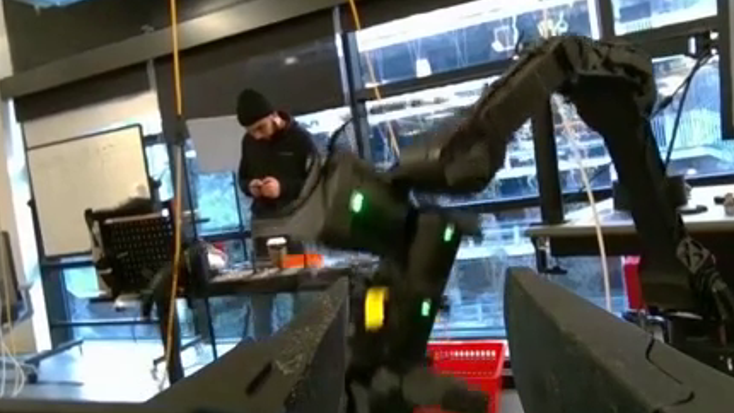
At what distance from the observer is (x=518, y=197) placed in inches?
125.85

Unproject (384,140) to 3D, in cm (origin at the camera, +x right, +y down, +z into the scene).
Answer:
(11.2, -41.6, 349.1)

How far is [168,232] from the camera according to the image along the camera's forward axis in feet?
7.552

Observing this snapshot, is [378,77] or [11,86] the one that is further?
[11,86]

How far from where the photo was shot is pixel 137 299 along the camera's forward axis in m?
2.443

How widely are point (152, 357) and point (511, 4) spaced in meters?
3.243

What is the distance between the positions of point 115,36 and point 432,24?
7.284 ft

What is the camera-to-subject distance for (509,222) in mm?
3231

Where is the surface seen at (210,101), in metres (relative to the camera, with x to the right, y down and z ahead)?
(-1.073, -0.722, 3.776)

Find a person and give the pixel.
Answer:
[268, 210]

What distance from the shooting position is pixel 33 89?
13.300 feet

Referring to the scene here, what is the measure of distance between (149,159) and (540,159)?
10.506 feet

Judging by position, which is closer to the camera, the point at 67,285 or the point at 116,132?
the point at 116,132

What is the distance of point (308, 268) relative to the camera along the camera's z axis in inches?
91.33

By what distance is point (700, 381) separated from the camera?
2.43 inches

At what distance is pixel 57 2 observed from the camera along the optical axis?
3.724m

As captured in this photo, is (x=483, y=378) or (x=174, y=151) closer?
(x=483, y=378)

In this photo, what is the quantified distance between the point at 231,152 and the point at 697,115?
270.8 centimetres
